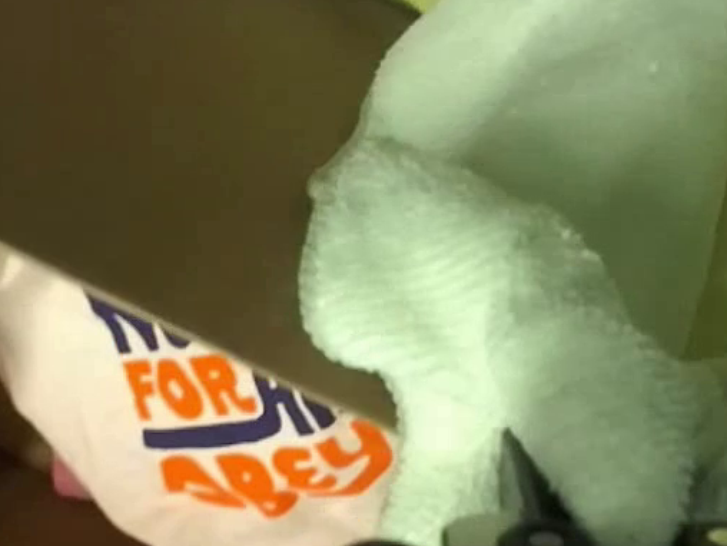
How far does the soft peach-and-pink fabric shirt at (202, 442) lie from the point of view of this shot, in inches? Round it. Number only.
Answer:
21
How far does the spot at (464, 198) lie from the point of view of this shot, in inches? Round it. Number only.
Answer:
7
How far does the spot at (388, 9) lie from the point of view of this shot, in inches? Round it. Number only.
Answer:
18
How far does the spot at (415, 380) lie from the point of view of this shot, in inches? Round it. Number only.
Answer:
7
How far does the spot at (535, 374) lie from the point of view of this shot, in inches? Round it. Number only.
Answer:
6
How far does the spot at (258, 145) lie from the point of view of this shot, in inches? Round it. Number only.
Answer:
13
